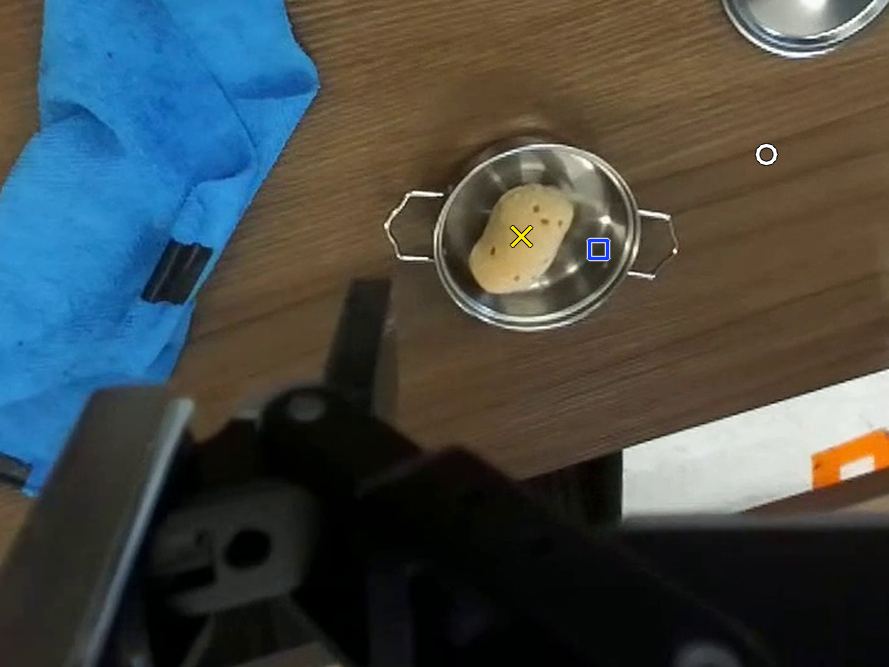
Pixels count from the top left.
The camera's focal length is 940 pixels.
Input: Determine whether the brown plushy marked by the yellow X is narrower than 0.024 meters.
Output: no
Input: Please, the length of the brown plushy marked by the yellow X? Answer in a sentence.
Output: Measured along its longest side, the brown plushy marked by the yellow X is about 0.063 meters.
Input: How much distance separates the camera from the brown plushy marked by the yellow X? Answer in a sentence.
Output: The brown plushy marked by the yellow X lies at roughly 0.461 meters from the camera.
